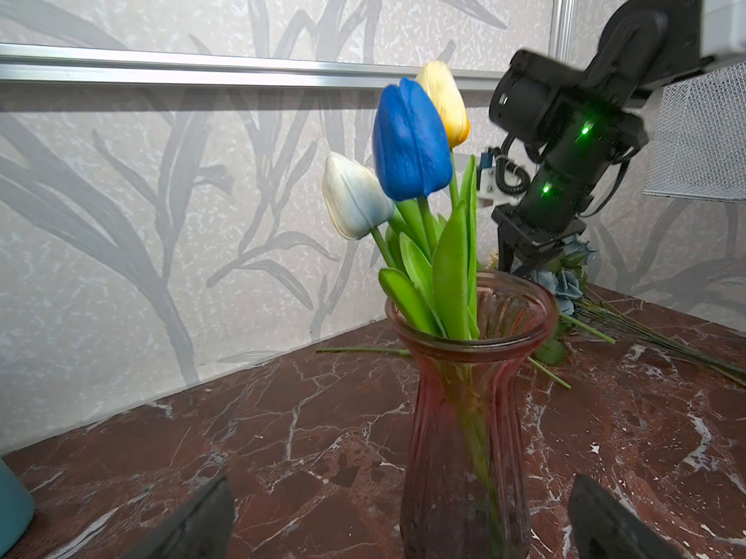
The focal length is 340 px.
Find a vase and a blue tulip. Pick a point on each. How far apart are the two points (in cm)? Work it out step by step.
Vase: pixel (464, 524), depth ≈ 22.5 cm
Blue tulip: pixel (410, 144), depth ≈ 12.5 cm
Gap across the image ≈ 19.7 cm
Depth gap = 22.5 − 12.5 = 10.0 cm
Distance = √(gap across the image² + depth gap²) = √(19.7² + 10.0²) = 22.1 cm
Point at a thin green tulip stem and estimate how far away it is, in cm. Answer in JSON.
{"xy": [383, 249], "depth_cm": 19.8}
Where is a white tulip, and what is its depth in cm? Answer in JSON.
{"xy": [359, 205], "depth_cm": 17.9}
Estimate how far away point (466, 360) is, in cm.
16.6
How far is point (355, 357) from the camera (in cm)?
54.9
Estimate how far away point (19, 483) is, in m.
0.336
